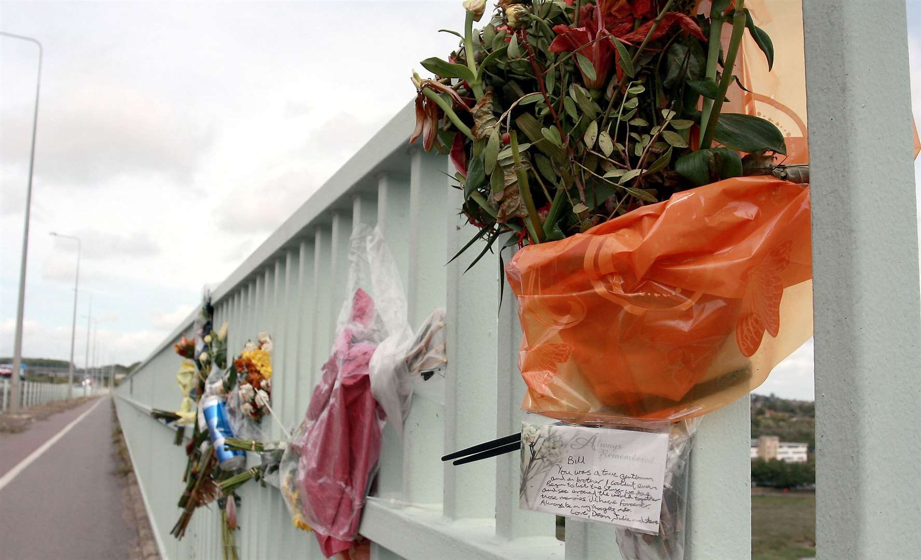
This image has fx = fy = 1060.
How long does the aluminium drink can at <221, 433> measure from end to end, in m?
It's about 0.14 m long.
What is the depth value of the aluminium drink can at <221, 433>, in m?
Somewhere near 1.92 m.
Which is more close to camera, the orange plastic wrapping at <666, 304> or the bundle of stems at <196, 491>?
The orange plastic wrapping is in front.
